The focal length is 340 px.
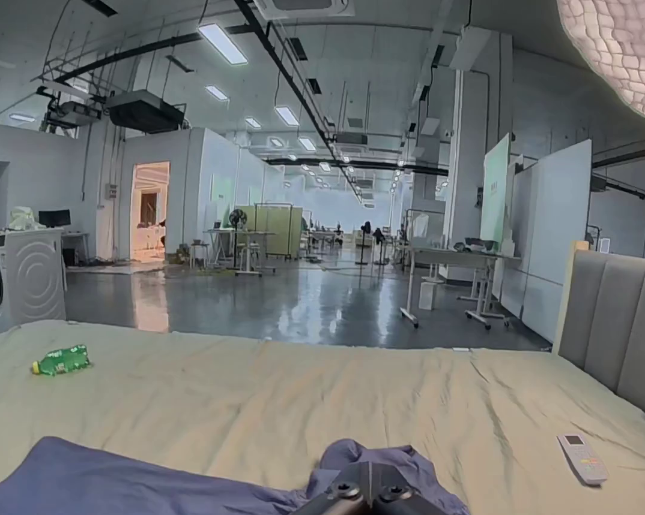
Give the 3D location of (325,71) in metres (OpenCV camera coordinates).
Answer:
(-0.064, -4.113, 6.921)

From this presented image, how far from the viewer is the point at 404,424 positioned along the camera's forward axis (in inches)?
21.13

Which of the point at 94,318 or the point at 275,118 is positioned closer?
the point at 94,318

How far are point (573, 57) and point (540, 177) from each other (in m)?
4.367

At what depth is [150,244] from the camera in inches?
285.85

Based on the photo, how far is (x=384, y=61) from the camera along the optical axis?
637.6 cm

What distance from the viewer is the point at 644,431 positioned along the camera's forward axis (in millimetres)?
394

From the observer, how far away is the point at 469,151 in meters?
5.459

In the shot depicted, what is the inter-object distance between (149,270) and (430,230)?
18.159ft

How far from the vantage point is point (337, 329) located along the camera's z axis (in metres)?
2.890

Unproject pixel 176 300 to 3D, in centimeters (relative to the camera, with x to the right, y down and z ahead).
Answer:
(-176.1, 44.8, 386.7)

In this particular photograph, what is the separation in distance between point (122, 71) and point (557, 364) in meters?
8.364

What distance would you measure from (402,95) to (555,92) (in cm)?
335.9

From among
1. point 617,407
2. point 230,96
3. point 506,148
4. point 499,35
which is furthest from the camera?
point 230,96

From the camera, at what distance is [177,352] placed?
2.810ft

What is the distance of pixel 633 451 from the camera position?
0.354m

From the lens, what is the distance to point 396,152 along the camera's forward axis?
7.275 metres

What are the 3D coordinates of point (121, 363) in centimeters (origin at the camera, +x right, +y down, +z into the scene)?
(-52.5, 24.4, 75.7)

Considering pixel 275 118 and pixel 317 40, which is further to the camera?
pixel 275 118

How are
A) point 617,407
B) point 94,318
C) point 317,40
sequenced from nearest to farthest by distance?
point 617,407 → point 94,318 → point 317,40

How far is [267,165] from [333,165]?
150.2 cm

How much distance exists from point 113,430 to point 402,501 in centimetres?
59.4
